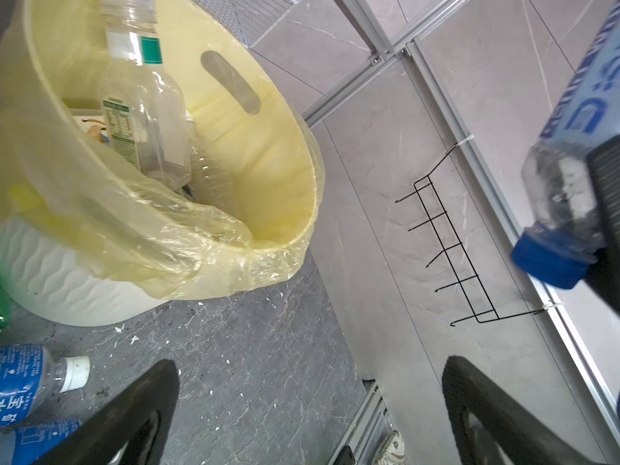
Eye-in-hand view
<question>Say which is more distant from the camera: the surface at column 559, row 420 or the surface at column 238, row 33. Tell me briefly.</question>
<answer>I'd go with the surface at column 559, row 420.</answer>
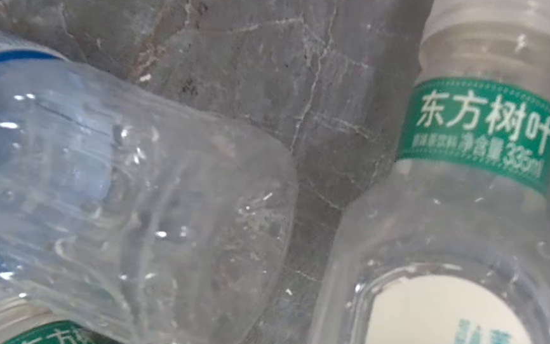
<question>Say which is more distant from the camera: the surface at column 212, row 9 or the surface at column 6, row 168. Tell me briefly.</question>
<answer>I'd go with the surface at column 212, row 9.</answer>
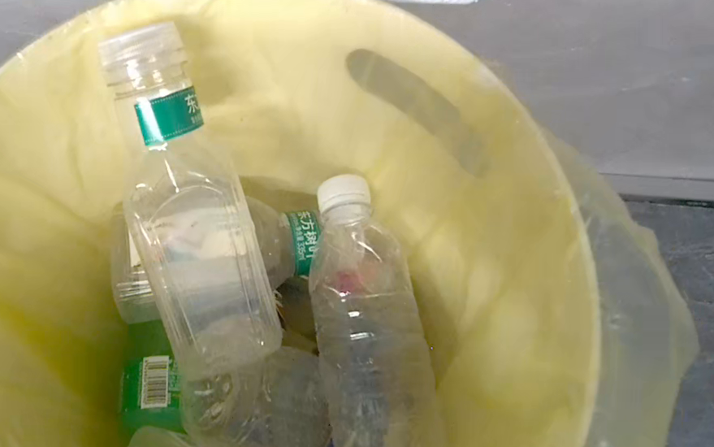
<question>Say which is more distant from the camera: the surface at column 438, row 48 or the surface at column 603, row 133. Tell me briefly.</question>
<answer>I'd go with the surface at column 603, row 133.</answer>
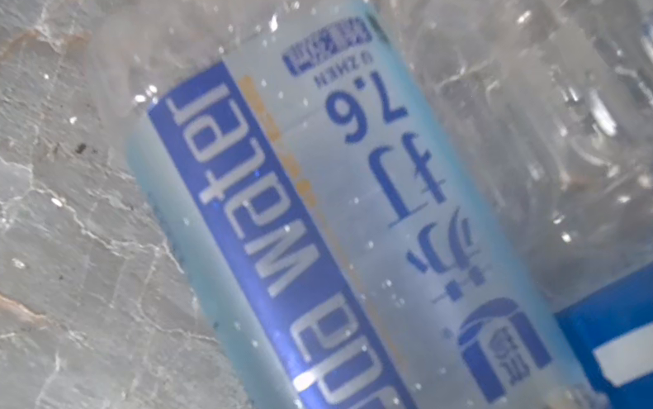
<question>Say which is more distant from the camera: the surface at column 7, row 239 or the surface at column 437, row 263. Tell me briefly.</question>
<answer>I'd go with the surface at column 7, row 239.</answer>
